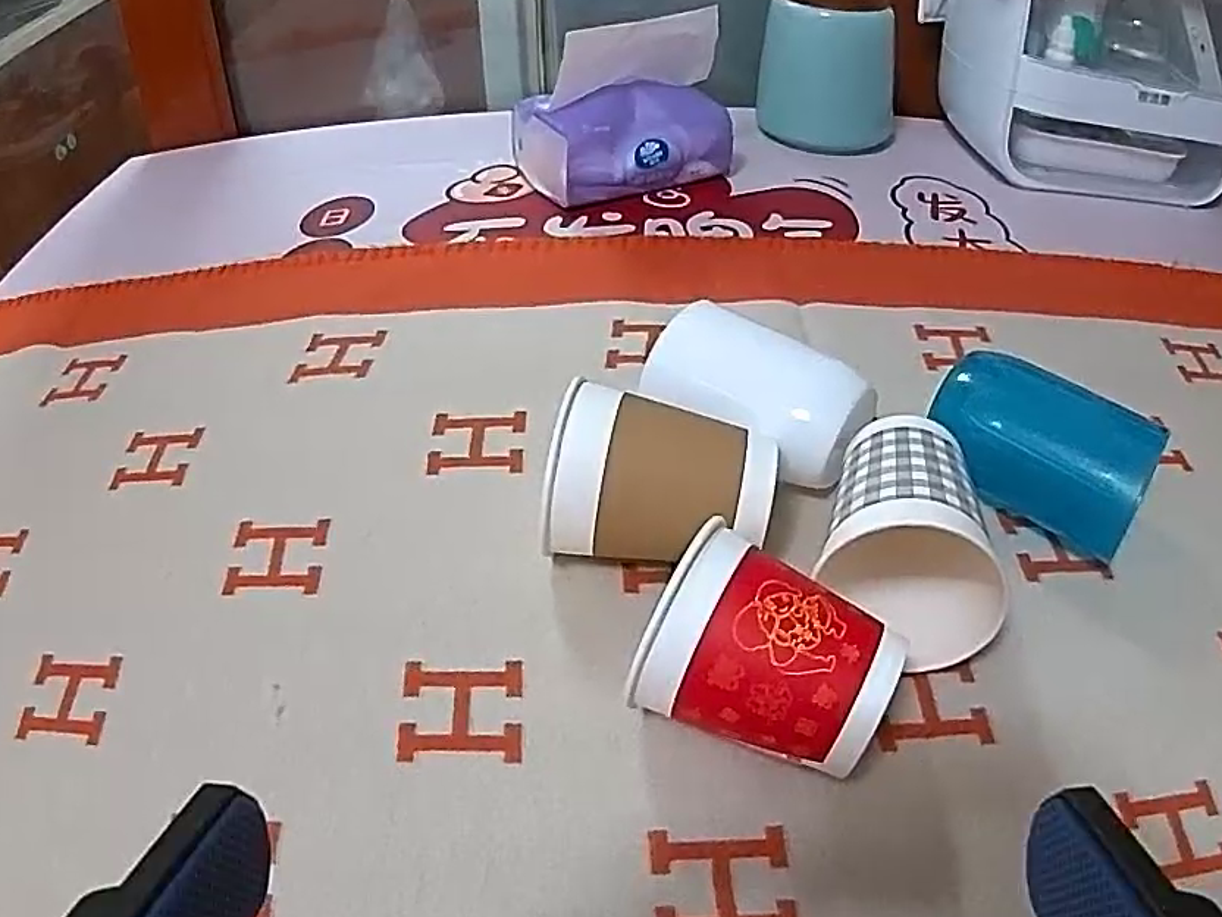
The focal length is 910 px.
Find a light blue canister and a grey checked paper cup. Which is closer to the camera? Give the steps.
Light blue canister: pixel (827, 62), depth ~ 62.0 cm
Grey checked paper cup: pixel (915, 532), depth ~ 30.0 cm
Depths: 30.0 < 62.0
Answer: grey checked paper cup
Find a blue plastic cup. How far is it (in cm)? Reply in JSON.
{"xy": [1050, 451], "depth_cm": 35.7}
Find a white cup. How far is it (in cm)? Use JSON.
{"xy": [761, 385], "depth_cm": 38.1}
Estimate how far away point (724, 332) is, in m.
0.394
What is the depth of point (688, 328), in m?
0.396
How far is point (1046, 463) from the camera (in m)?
0.358
